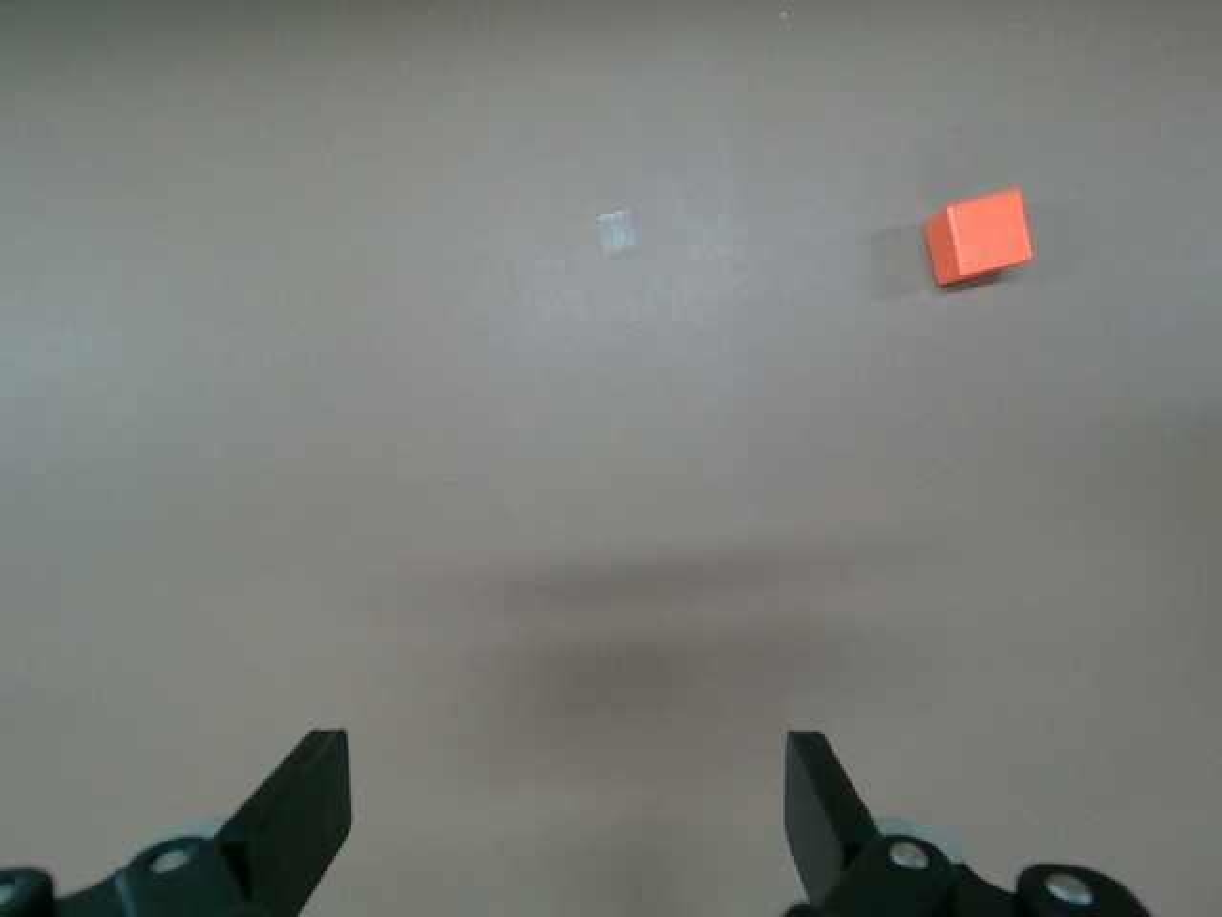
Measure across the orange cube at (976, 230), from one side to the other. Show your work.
Real size ≈ 5.2 cm
Edges: (968, 199), (987, 273)
Size in pixels = sqrt((987 - 968)^2 + (273 - 199)^2) = 76 px
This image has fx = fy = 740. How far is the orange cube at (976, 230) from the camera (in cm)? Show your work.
Distance from the camera = focal length * real size / size in pixels = 740 * 5.2 / 76 = 50.6 cm
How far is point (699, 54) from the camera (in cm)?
54.2
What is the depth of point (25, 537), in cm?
62.1
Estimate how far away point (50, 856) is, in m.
0.65
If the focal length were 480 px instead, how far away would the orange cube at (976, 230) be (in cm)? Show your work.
Distance from the camera = focal length * real size / size in pixels = 480 * 5.2 / 76 = 32.8 cm
